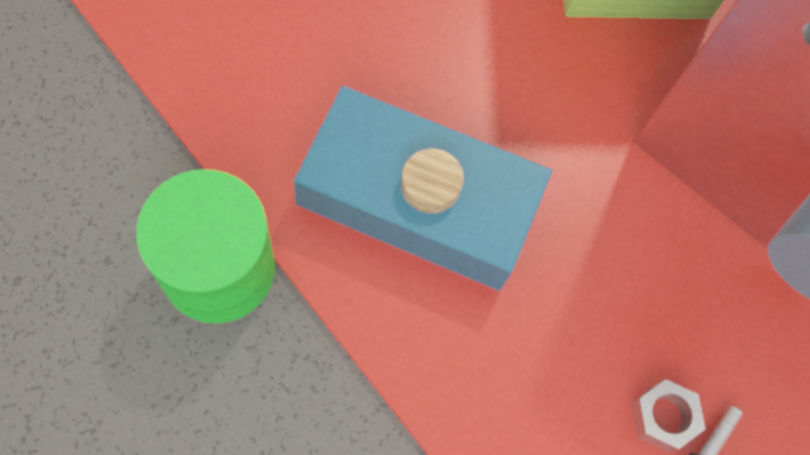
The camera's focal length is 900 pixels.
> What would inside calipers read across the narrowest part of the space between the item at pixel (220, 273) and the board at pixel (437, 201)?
1.3 centimeters
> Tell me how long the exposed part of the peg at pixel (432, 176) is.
0.6 centimeters
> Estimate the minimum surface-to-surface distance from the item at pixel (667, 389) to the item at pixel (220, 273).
10.7 centimeters
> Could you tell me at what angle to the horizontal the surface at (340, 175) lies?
0°
